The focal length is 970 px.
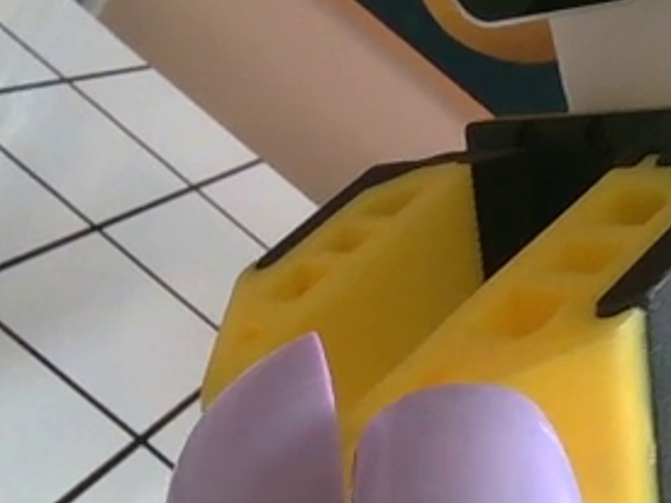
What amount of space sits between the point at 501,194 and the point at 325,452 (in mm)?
83

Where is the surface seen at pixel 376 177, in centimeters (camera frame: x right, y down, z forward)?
(0.8, -1.3, 17.6)

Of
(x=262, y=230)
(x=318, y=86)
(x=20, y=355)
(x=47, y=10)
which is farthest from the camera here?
(x=318, y=86)

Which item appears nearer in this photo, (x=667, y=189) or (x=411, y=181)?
(x=667, y=189)

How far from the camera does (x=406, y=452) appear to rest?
81 millimetres

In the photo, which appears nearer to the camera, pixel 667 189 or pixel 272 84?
pixel 667 189

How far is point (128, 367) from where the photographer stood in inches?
17.44

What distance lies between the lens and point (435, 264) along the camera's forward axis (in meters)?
0.16

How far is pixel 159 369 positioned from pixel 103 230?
0.319ft

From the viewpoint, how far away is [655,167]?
0.14 metres

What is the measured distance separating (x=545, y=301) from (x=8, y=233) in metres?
0.40

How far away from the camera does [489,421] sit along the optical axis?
8.2cm

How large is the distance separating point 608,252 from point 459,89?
1.945 feet

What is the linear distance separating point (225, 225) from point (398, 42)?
0.21 metres

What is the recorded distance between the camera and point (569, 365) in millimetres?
104

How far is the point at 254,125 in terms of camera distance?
2.496 feet

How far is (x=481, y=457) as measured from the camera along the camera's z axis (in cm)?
7.9

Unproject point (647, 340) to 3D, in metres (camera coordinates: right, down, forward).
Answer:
(0.036, 0.010, 0.106)

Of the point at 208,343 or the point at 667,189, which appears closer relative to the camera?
the point at 667,189

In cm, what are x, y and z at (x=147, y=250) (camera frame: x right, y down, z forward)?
(-9.6, 0.0, 52.4)

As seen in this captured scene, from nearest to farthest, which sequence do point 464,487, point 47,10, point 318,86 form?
point 464,487, point 47,10, point 318,86

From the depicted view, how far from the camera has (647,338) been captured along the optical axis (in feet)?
0.35
